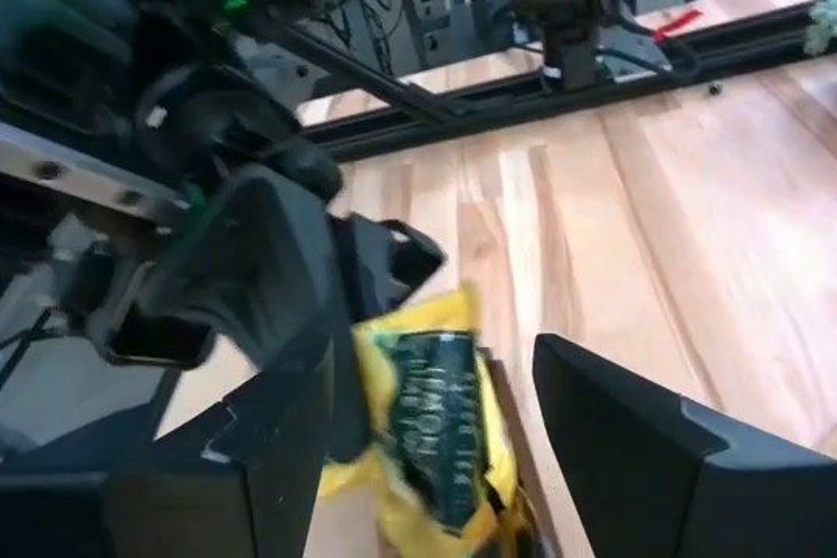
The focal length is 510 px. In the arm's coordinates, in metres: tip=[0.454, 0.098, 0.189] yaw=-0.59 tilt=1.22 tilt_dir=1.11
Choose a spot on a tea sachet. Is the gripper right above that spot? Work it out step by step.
Tea sachet: pixel (427, 417)
Going straight down, the gripper lands at: (454, 384)
Error right in the picture ≈ -0.008 m
Error up in the picture ≈ -0.006 m
Picture right, in the arm's axes = (cos(yaw), sin(yaw)) = (cos(-0.59), sin(-0.59)) = (0.831, -0.556)
Picture up, in the arm's axes = (-sin(yaw), cos(yaw)) = (0.556, 0.831)
Move = error right × picture right + error up × picture up = -0.008 × (0.831, -0.556) + (-0.006) × (0.556, 0.831) = (-0.010, -0.001) m
Target = tip + move = (0.454, 0.098) + (-0.010, -0.001) = (0.444, 0.097) m
Distance to move = √((-0.010)² + (-0.001)²) = 0.010 m
Lined up (within 0.02 m)? 0.010 < 0.02, so yes
